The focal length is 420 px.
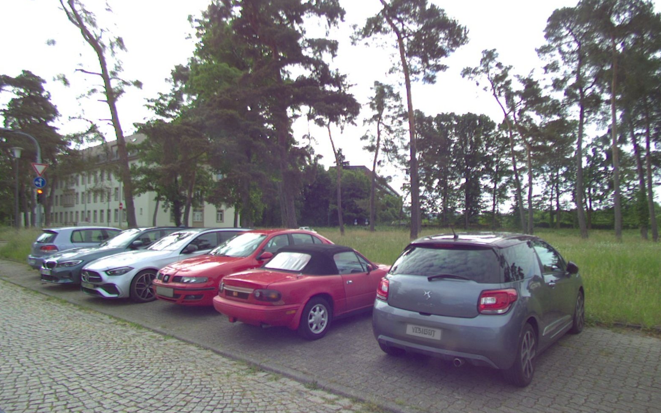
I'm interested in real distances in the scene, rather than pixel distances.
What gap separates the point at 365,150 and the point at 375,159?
15.5 ft

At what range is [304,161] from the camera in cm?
1751

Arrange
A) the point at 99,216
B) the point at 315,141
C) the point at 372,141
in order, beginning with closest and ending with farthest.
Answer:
the point at 315,141 → the point at 372,141 → the point at 99,216

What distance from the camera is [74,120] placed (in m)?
29.3

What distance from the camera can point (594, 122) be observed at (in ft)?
125

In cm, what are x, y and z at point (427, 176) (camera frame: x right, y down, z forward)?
(1224, -362, 5295)

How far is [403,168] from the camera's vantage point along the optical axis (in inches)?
2290

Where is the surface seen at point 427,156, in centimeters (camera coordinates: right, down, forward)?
(1317, -654, 5706)

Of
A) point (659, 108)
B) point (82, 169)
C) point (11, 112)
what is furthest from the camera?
point (11, 112)

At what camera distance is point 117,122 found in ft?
101

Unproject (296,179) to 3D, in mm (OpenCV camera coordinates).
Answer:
(-1557, -1251, 19652)

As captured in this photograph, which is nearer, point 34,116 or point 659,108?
point 659,108

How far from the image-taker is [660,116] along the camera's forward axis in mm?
35341

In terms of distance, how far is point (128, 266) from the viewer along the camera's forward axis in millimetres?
8358

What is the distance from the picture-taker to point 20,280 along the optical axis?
40.3ft

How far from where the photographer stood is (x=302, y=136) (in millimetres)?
18612

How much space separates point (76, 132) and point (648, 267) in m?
33.2

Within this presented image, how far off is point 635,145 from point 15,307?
5206 centimetres

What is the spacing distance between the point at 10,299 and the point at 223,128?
9.38m

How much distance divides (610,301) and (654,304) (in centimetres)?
58

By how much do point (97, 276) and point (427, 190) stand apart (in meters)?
48.8

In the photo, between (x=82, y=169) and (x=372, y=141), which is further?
(x=372, y=141)

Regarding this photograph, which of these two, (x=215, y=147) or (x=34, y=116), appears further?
(x=34, y=116)
